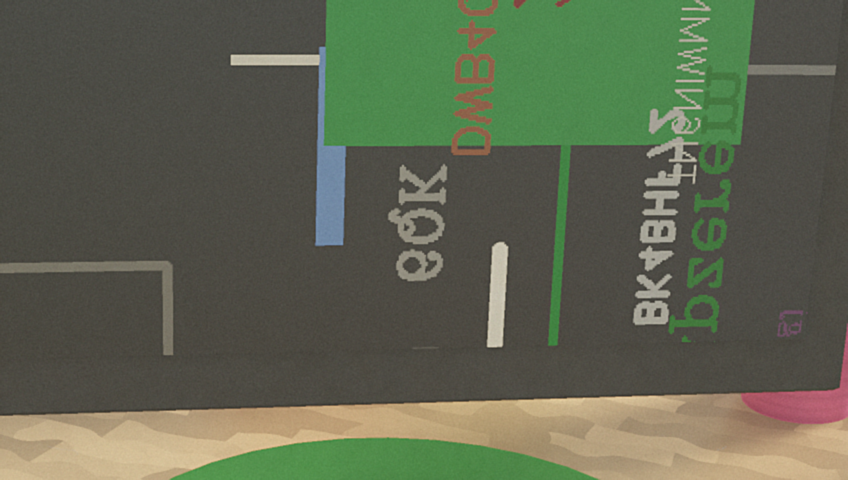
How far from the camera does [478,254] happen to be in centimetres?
31.3

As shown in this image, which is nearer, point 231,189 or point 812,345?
point 231,189

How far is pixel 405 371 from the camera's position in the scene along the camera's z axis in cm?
31.9

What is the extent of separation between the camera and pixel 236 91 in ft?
0.972

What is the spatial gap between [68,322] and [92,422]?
0.349 metres

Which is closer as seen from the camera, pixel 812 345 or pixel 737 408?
pixel 812 345

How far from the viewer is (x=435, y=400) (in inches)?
12.68

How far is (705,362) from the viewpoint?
0.329m

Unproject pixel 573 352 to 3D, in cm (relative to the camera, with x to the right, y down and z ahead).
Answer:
(2.9, 2.2, 32.4)

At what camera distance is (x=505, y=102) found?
0.305 meters

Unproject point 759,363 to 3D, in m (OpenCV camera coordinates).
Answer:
(0.067, 0.025, 0.331)

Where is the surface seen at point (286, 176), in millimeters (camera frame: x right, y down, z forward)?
(-25, -12, 303)

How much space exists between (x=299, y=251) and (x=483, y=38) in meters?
0.052

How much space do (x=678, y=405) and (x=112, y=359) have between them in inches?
16.10

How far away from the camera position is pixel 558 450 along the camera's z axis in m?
0.635

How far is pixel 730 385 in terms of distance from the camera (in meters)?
0.331

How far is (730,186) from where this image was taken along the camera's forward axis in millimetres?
318

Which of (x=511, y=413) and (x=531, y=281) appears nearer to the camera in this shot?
(x=531, y=281)

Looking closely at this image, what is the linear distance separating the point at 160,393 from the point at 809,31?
13.9cm

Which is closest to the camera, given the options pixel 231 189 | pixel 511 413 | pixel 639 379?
pixel 231 189

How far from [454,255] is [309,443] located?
0.945 feet

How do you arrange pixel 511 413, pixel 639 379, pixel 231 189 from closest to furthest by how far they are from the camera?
pixel 231 189
pixel 639 379
pixel 511 413

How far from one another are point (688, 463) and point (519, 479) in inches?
3.37
